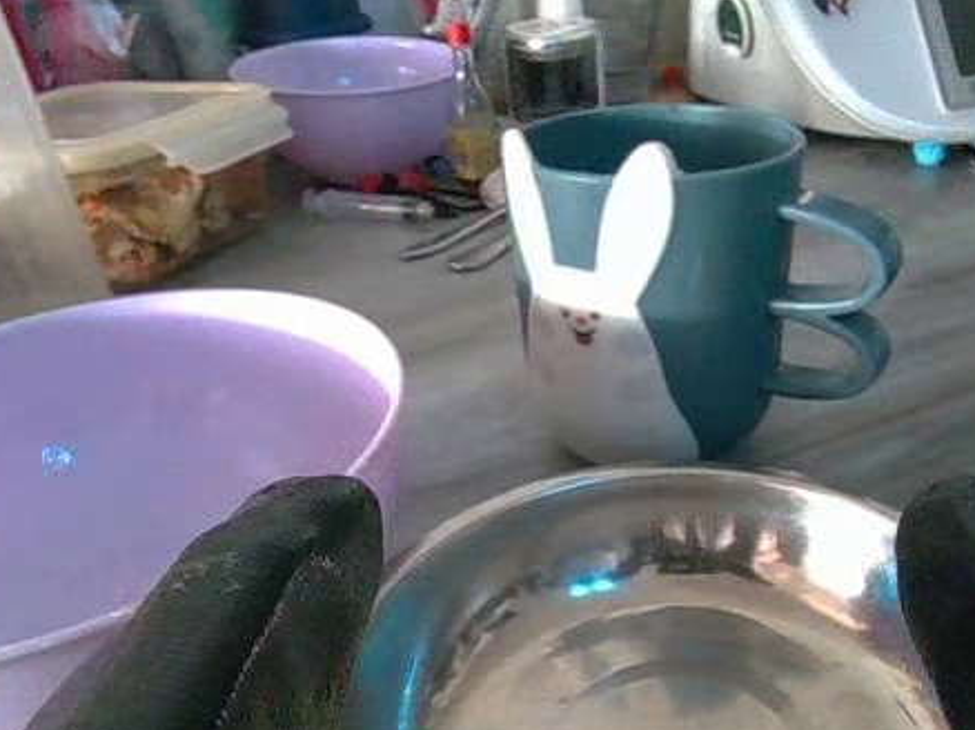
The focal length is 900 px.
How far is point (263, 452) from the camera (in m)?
0.234
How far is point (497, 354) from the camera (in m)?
0.337
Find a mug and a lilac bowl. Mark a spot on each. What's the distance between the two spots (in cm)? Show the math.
Mug: at (653, 214), depth ≈ 21.1 cm
Lilac bowl: at (50, 455), depth ≈ 23.1 cm
Offset in the image plane ≈ 16.5 cm
Depth offset = 23.1 − 21.1 = 2.0 cm
Total distance = √(offset in the image plane² + depth offset²) = √(16.5² + 2.0²) = 16.6 cm
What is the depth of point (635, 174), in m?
0.207
